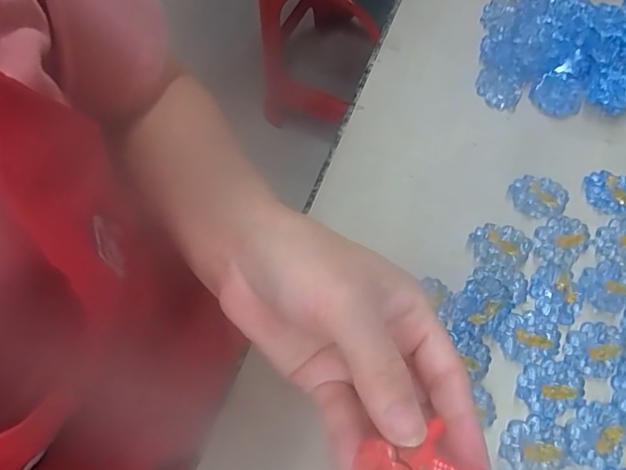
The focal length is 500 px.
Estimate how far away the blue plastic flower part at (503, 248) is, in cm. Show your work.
Opposite edges: (468, 244), (532, 244)
Real span ≈ 4.1 cm
Span in the image = 532 - 468 = 64 px
Distance from the camera = focal length · real span / span in the image = 500 · 4.1 / 64 = 32.0 cm
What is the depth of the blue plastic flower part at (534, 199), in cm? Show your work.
Opposite edges: (508, 196), (568, 196)
Real span ≈ 4.0 cm
Span in the image = 568 - 508 = 60 px
Distance from the camera = focal length · real span / span in the image = 500 · 4.0 / 60 = 33.3 cm
